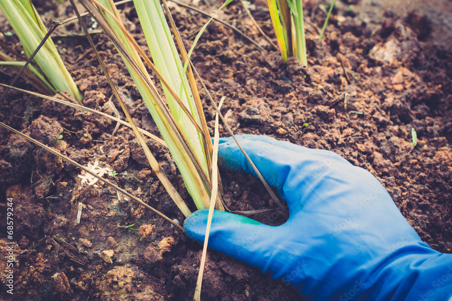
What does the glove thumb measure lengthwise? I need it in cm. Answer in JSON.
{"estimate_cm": 6.0}
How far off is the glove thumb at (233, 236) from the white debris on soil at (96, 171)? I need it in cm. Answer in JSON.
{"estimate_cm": 10.7}
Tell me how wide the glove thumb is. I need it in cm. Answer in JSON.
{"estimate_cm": 2.6}
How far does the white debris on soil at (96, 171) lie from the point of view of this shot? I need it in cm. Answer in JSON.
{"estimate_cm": 19.3}
